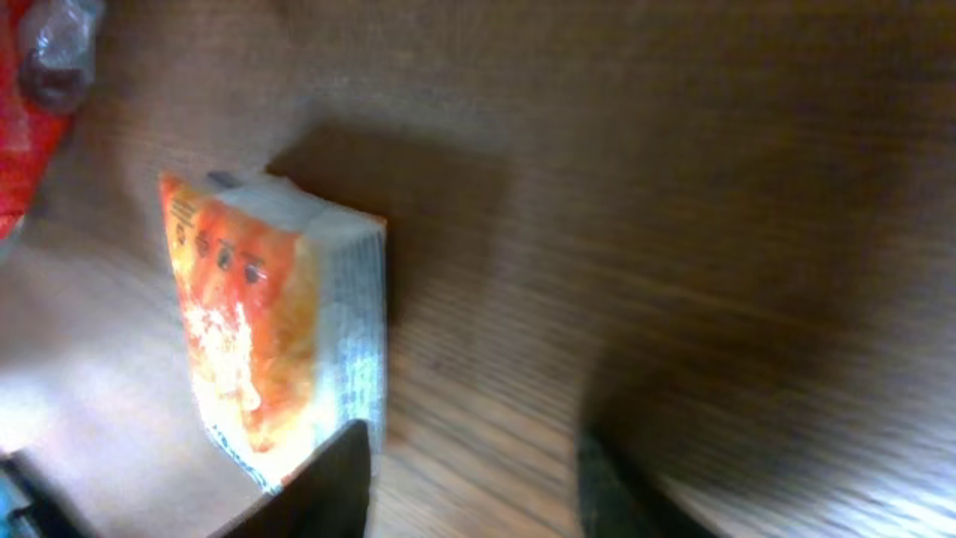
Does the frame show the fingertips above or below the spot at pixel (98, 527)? above
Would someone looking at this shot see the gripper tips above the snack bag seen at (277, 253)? no
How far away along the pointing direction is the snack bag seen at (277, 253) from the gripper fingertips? 0.6 inches
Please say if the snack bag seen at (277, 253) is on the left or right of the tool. left
